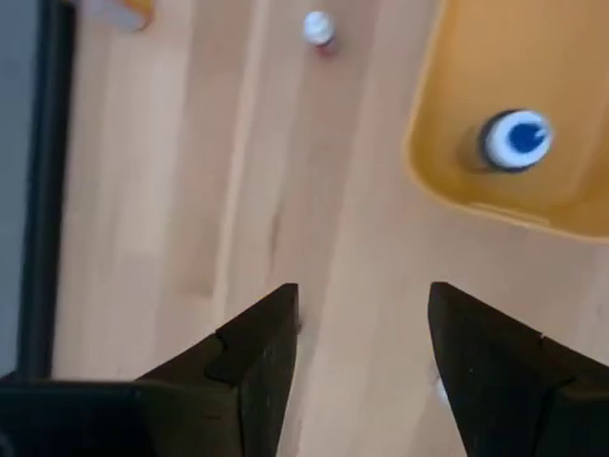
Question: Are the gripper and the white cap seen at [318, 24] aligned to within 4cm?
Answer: no

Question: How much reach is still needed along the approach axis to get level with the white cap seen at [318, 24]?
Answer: roughly 7.7in

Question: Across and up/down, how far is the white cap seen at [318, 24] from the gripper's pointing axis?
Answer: 0.7in to the left; 3.6in up

